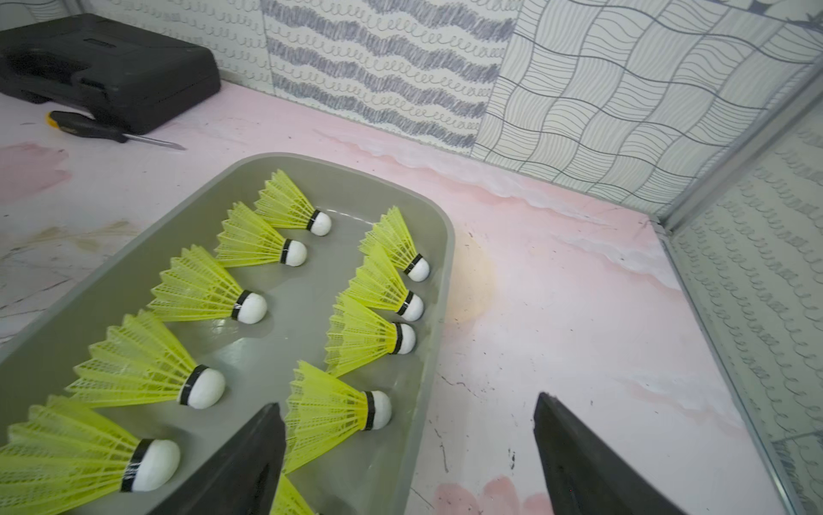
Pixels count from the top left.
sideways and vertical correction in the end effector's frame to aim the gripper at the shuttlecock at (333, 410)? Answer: The sideways and vertical offset from the gripper's axis to the shuttlecock at (333, 410) is 2.1 in to the left and 3.6 in down.
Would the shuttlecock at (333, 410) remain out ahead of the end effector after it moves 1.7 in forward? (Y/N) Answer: Y.
